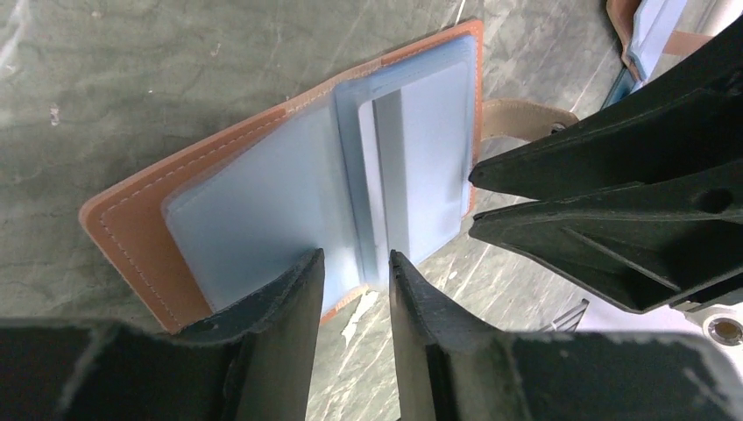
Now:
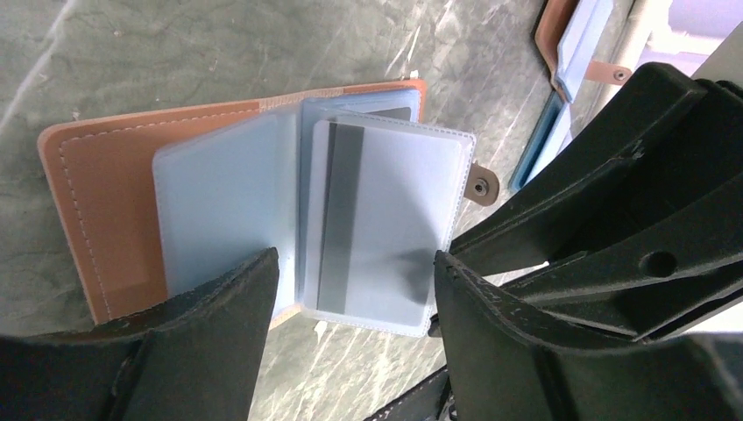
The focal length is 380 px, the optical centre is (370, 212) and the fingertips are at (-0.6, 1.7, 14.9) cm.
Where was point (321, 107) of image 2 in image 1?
[356, 92]
